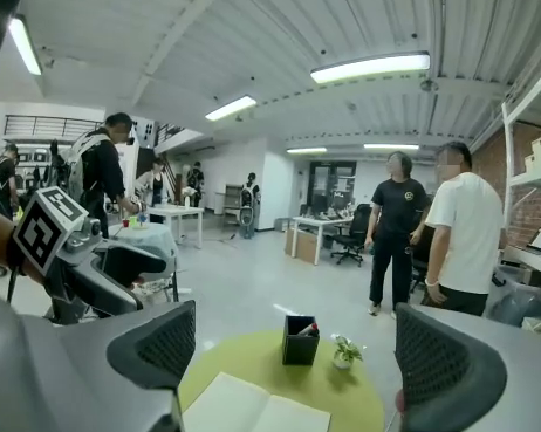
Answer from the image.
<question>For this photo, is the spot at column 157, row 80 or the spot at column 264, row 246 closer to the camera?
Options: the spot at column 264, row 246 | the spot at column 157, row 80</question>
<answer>the spot at column 157, row 80</answer>
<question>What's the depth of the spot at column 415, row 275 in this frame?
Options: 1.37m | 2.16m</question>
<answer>2.16m</answer>
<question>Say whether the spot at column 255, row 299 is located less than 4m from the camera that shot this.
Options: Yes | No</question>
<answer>Yes</answer>
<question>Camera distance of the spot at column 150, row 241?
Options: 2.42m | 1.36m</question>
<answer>1.36m</answer>
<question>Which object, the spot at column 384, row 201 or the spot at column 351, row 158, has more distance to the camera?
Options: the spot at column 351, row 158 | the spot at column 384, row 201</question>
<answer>the spot at column 351, row 158</answer>
